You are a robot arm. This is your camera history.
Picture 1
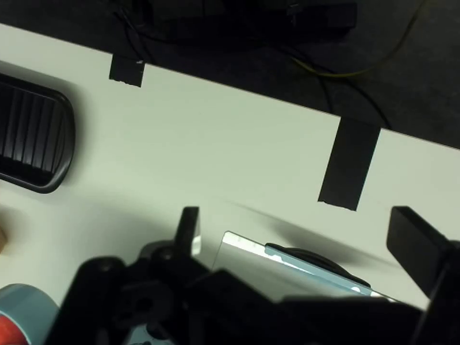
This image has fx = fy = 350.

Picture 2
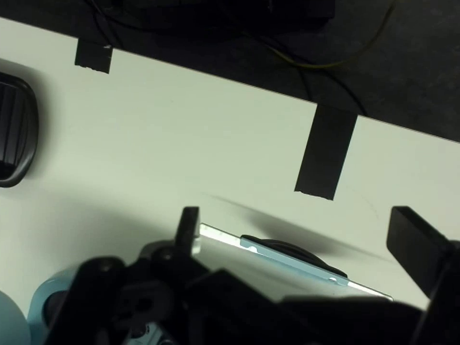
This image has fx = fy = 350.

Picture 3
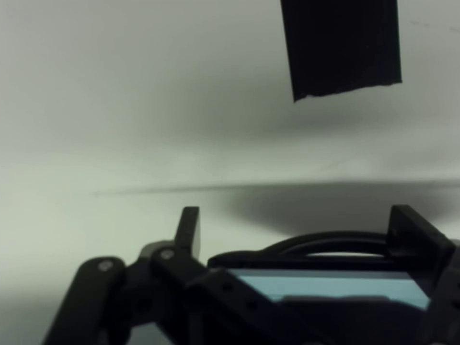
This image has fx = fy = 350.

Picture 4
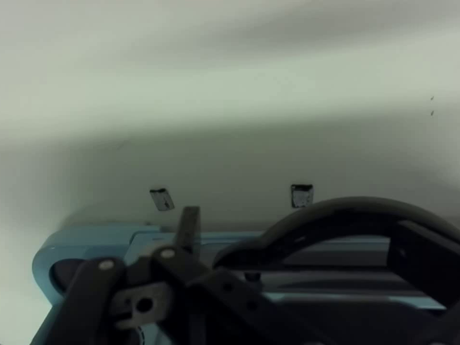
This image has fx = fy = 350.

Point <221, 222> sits 354 mm from the camera.
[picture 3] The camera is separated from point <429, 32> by 158 mm.
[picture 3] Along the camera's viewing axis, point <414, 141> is 173 mm out.
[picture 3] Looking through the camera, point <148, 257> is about 122 mm away.
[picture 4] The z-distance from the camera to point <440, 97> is 255 mm.
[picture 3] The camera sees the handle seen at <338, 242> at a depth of 192 mm.
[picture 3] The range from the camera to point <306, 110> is 175 mm.
